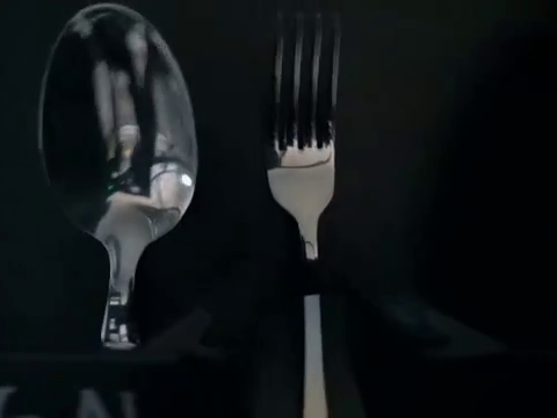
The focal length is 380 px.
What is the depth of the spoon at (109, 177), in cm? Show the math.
Real span: about 3.8 cm
Edges: (54, 191), (197, 155)
Span in pixels = sqrt((197 - 54)^2 + (191 - 155)^2) = 147 px
Depth = focal length * real span / span in pixels = 380 * 3.8 / 147 = 9.8 cm
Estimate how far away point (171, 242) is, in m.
0.11
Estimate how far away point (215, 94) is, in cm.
10.5
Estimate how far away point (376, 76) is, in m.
0.11
